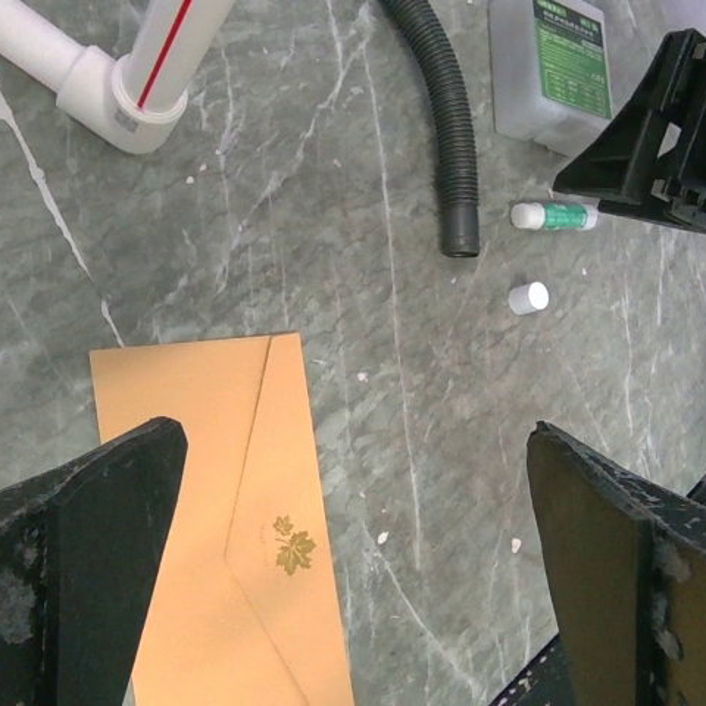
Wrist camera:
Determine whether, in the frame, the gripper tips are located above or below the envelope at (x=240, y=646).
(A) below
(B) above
(B) above
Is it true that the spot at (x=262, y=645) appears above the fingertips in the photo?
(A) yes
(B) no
(B) no
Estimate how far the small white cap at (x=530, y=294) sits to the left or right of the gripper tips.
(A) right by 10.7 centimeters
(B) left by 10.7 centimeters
(A) right by 10.7 centimeters
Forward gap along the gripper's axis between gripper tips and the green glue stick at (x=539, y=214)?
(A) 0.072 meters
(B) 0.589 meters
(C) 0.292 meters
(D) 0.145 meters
(C) 0.292 meters
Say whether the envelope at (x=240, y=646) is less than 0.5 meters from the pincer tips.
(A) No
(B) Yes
(B) Yes
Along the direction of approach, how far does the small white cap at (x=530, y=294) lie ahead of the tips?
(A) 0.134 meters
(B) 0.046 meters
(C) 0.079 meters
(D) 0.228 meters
(D) 0.228 meters
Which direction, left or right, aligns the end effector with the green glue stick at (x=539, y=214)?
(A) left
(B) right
(B) right
